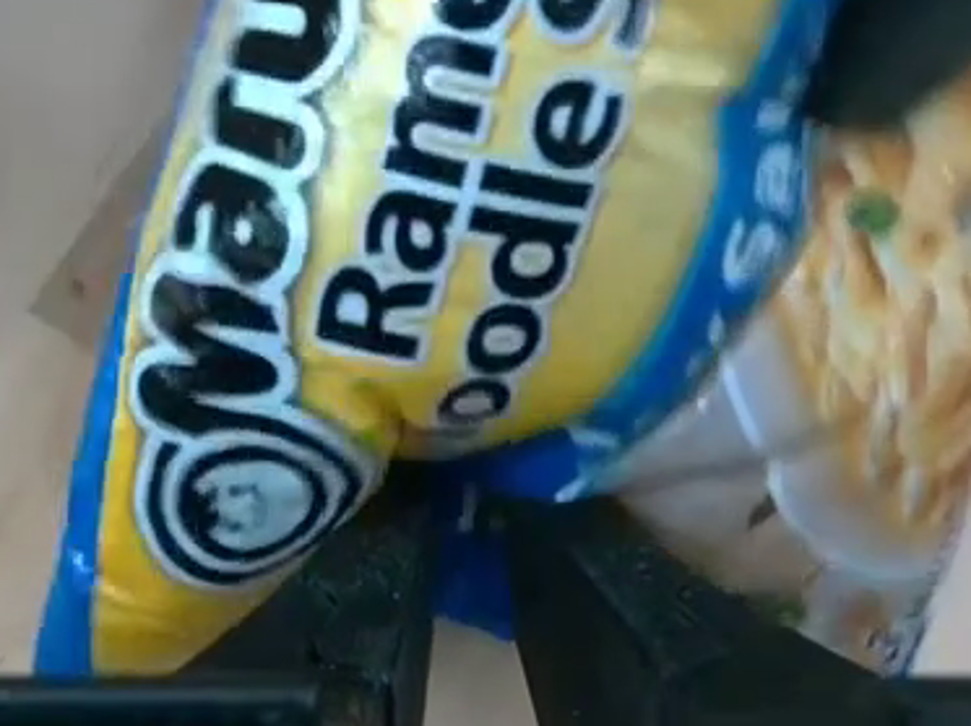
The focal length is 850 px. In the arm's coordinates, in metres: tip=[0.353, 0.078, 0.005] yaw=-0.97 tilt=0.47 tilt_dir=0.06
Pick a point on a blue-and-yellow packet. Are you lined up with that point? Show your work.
Blue-and-yellow packet: pixel (436, 266)
Spot straight below the gripper: (446, 492)
Offset right in the picture ≈ -0.017 m
Offset up in the picture ≈ 0.024 m
Picture right, in the arm's axes = (cos(yaw), sin(yaw)) = (cos(-0.97), sin(-0.97)) = (0.565, -0.825)
Picture up, in the arm's axes = (-sin(yaw), cos(yaw)) = (0.825, 0.565)
Move = offset right · picture right + offset up · picture up = -0.017 · (0.565, -0.825) + 0.024 · (0.825, 0.565) = (0.010, 0.028) m
Target = tip + move = (0.353, 0.078) + (0.010, 0.028) = (0.363, 0.106) m
Length of the move = √(0.010² + 0.028²) = 0.030 m
Lined up (within 0.02 m)? 0.030 ≥ 0.02, so no
